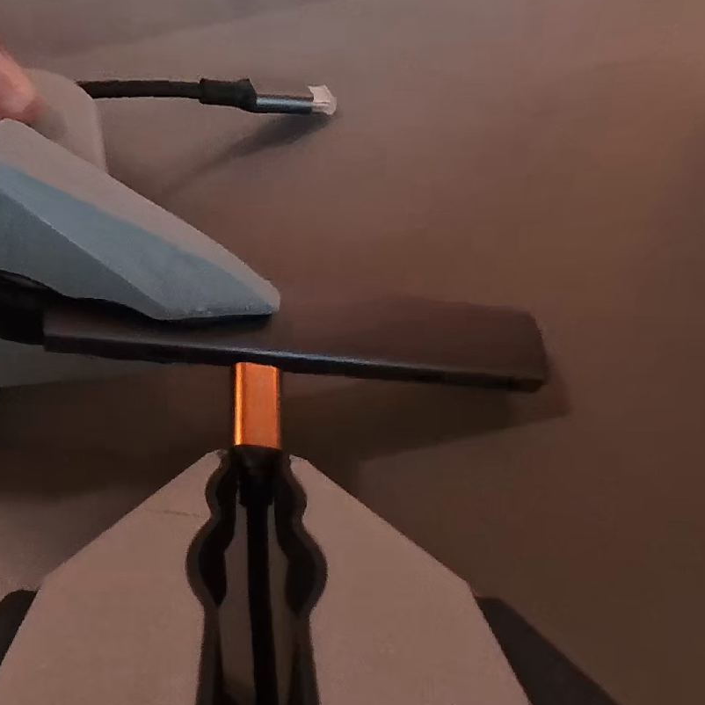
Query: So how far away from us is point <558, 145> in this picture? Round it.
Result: About 26 centimetres from the camera.
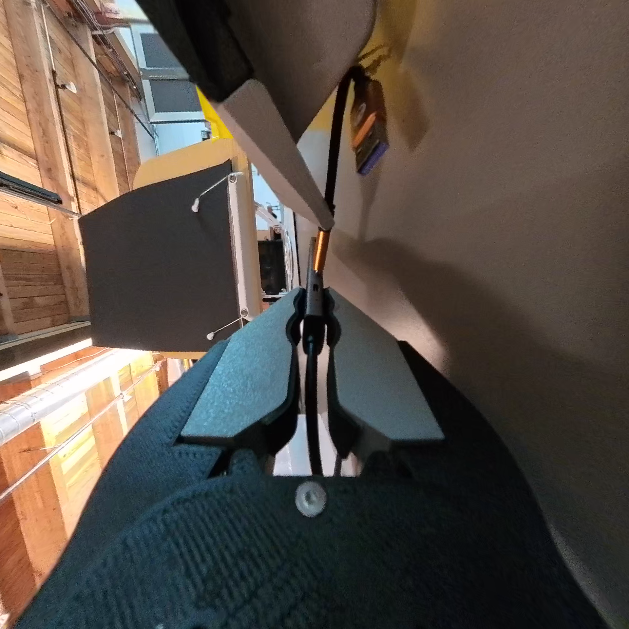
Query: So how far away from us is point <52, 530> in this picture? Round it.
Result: About 275 centimetres from the camera.
